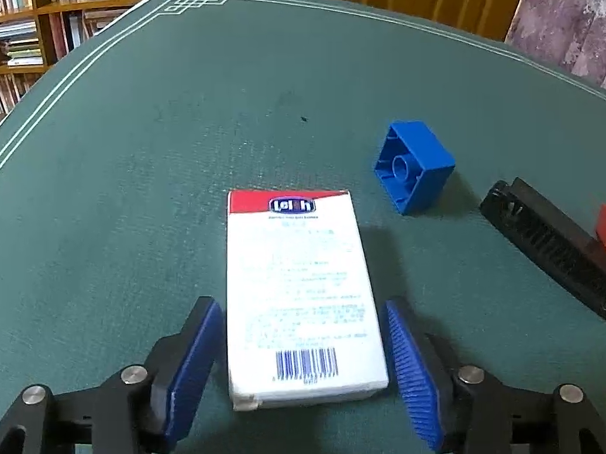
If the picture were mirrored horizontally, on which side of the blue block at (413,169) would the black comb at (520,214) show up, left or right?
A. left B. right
A. left
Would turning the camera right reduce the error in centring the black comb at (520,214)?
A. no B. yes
B. yes
